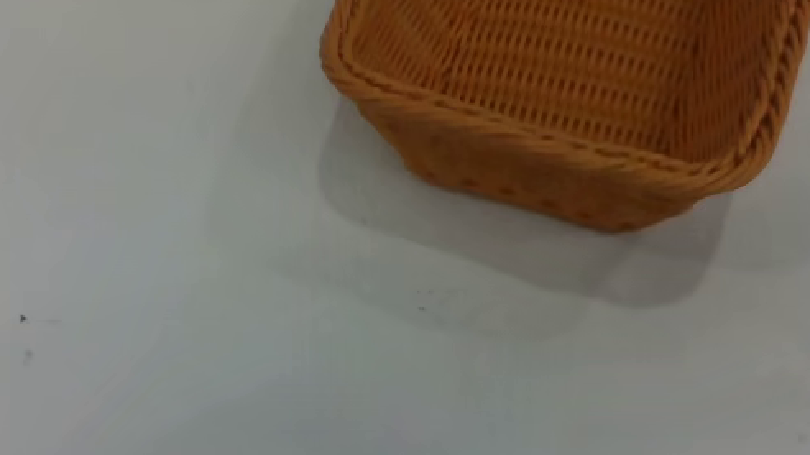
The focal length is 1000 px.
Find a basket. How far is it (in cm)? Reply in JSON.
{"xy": [592, 74], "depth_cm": 52.8}
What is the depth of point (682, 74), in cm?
52.9
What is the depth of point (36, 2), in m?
0.586
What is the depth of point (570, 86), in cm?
52.7
